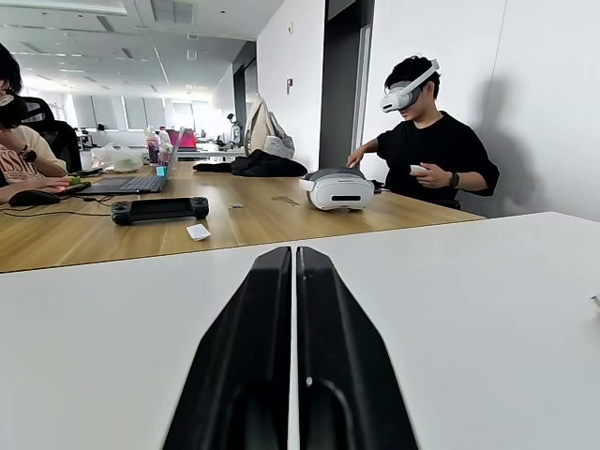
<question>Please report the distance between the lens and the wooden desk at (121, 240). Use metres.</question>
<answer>about 0.514 m</answer>
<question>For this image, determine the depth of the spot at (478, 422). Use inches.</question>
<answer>about 8.0 in</answer>
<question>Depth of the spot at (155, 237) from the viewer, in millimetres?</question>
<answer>about 530 mm</answer>
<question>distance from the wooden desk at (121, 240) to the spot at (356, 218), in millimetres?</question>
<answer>about 499 mm</answer>
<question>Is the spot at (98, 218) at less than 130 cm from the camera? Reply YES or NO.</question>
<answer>YES</answer>
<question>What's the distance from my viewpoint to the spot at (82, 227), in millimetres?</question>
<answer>about 566 mm</answer>
